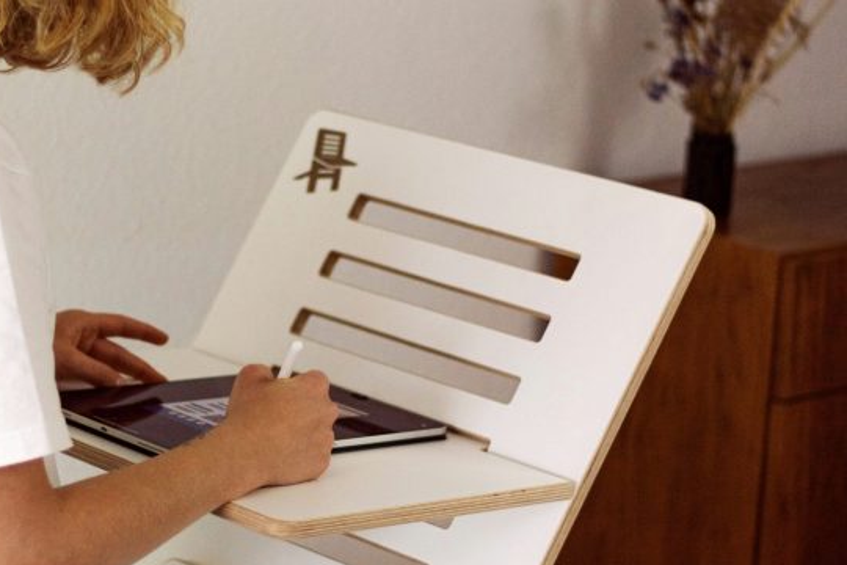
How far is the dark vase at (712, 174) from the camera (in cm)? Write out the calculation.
Edge pixels: (728, 132), (720, 229)
Real size: about 16.0 cm
Size in the image = sqrt((728 - 720)^2 + (229 - 132)^2) = 97 px
Focal length: about 1720 px
Depth = focal length * real size / size in the image = 1720 * 16.0 / 97 = 283.7 cm
